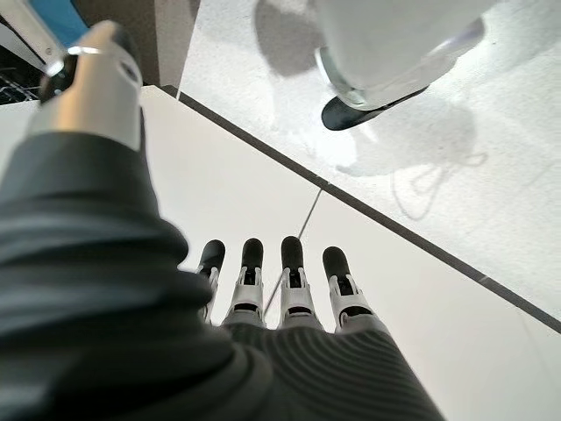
Question: What depth would a depth sensor at the camera report for the spot at (x=252, y=212)? Roughly is fine. Reply in plain English.
Answer: 349 millimeters, roughly.

Question: What depth would a depth sensor at the camera report for the spot at (x=350, y=182)? Roughly is fine. Reply in plain English.
Answer: I'd say 549 millimeters.

Question: I'd like the distance from the camera to the spot at (x=512, y=221). Roughly is fine. Reply in plain English.
Answer: That's 501 millimeters.

Question: Which is further into the scene, the spot at (x=401, y=309) or the spot at (x=225, y=89)? Reply in plain English.
Answer: My answer is the spot at (x=225, y=89).

Question: What's the straight distance from the spot at (x=512, y=221) over to the spot at (x=225, y=89)? Roughly is fine. Reply in plain English.
Answer: approx 579 millimeters

